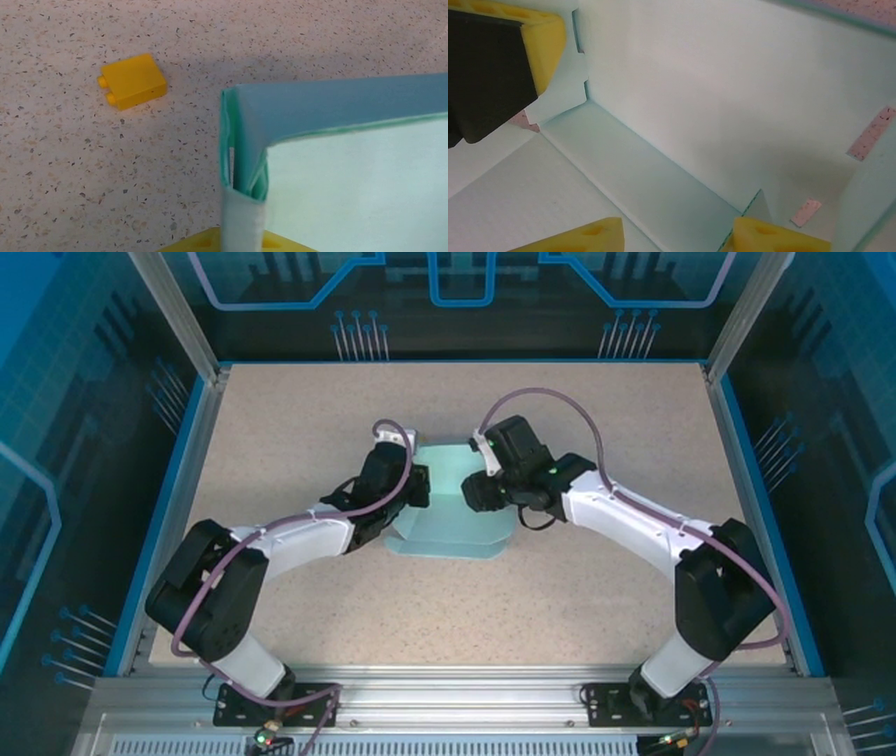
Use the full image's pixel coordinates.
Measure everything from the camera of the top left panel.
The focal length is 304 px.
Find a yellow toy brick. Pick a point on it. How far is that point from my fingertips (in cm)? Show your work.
Where the fingertips would meet: at (237, 244), depth ~ 9.3 cm
Yellow toy brick: at (133, 81), depth ~ 21.9 cm
Ahead = object depth - fingertip depth = 21.9 - 9.3 = 12.6 cm
Right of the fingertips ~ -7.4 cm
Down from the fingertips ~ -7.1 cm
Straight-line distance = sqrt(ahead**2 + right**2 + down**2) = sqrt(12.6**2 + (-7.4)**2 + (-7.1)**2) = 16.2 cm
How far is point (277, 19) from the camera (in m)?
0.307
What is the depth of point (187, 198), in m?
0.204
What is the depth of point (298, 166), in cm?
9.0
